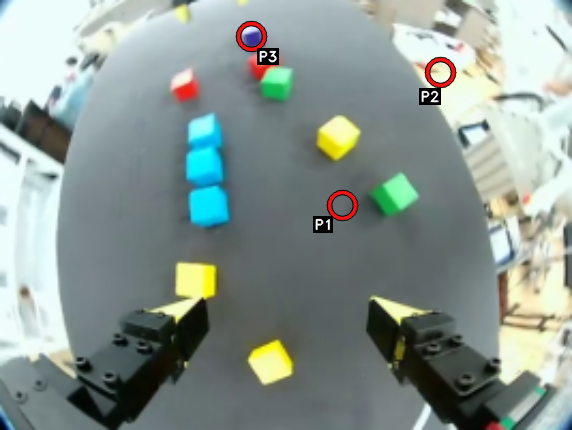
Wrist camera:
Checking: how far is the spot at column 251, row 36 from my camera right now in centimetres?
27.8 cm
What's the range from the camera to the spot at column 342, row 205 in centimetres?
23.0 cm
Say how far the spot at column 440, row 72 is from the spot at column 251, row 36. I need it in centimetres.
192.9 cm
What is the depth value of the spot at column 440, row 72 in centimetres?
125.8 cm
